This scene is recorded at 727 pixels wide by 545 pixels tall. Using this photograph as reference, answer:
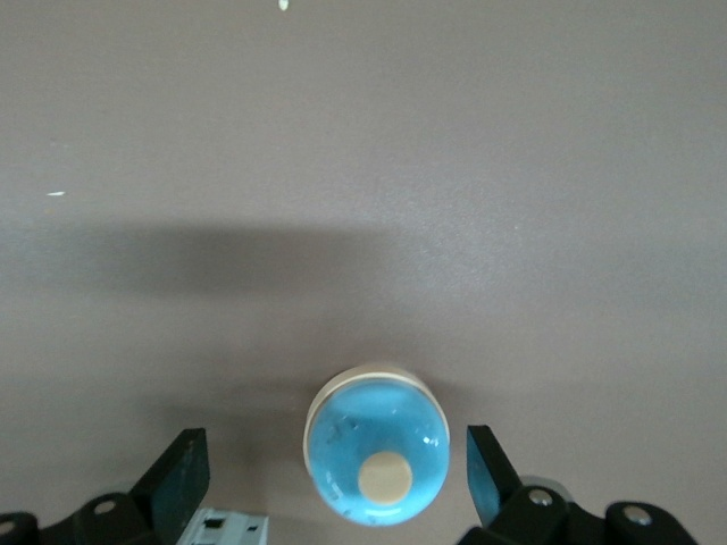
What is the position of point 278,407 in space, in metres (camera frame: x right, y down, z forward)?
(-0.040, 0.061, 0.200)

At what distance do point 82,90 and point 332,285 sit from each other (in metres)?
0.136

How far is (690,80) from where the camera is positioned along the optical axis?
0.200 metres

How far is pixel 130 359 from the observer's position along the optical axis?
0.638 feet

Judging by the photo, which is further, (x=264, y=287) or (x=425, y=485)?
(x=264, y=287)

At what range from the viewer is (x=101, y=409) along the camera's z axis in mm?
195

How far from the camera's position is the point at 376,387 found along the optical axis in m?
0.180

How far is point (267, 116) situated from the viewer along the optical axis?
0.626 feet

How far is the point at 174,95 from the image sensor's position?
188 mm

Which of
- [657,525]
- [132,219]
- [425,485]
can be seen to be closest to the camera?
[657,525]

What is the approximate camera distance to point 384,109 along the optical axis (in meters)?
0.193

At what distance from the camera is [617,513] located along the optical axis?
3.79 inches

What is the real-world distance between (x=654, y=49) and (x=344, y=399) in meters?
0.208

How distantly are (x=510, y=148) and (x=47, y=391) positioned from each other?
0.234 m

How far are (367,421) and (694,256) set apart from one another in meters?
0.172

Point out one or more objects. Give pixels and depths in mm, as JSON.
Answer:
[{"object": "blue bell", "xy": [372, 458], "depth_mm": 163}]

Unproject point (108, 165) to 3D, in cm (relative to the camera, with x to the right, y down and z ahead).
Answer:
(-11.1, -4.7, 18.9)

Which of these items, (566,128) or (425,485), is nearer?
(425,485)
